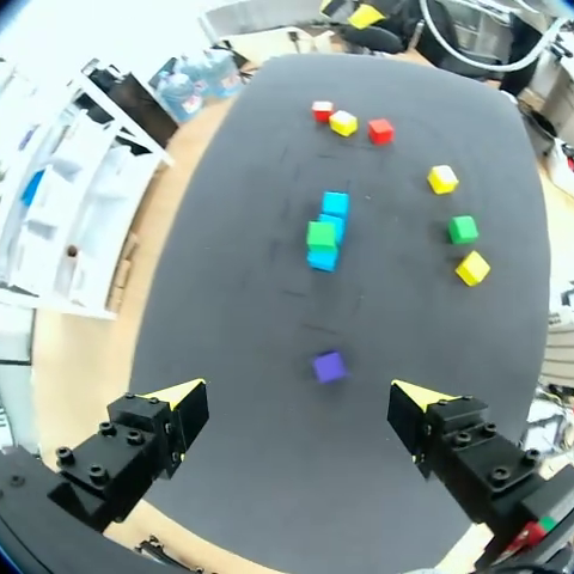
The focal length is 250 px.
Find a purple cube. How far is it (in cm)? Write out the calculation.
Position in the image: (329, 365)
Opposite edges: (314, 371), (342, 362)
Size in the image = √((342 − 314)² + (371 − 362)²) = 29 px
Physical size ≈ 3.4 cm
Depth = focal length × physical size ÷ size in the image = 250 × 3.4 ÷ 29 = 29.3 cm
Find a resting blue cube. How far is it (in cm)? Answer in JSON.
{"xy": [331, 218], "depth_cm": 32.0}
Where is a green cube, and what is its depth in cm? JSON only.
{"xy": [462, 227], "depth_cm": 28.0}
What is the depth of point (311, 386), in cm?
31.6
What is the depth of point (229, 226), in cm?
38.3
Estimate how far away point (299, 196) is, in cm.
36.7
